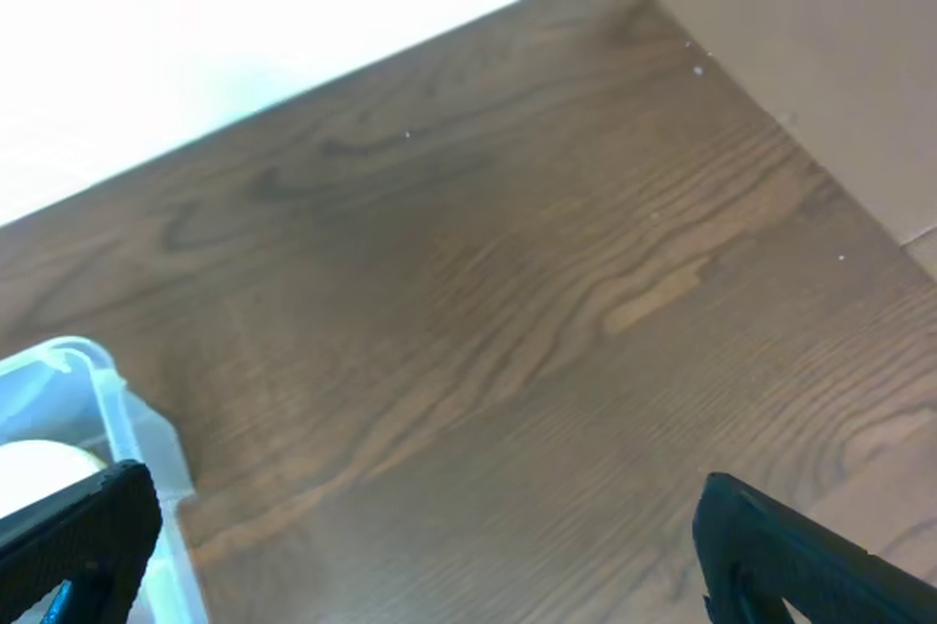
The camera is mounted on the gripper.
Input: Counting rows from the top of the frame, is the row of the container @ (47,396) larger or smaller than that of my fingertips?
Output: The row number is smaller for the container @ (47,396).
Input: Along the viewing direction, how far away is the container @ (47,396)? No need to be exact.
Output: Depth: 0.34 meters.
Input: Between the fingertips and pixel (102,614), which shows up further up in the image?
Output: The fingertips are further up in the image.
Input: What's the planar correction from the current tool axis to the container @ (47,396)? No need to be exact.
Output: You'd move 0.23 meters left and 0.12 meters down.
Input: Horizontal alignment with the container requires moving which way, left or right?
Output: Easy: left.
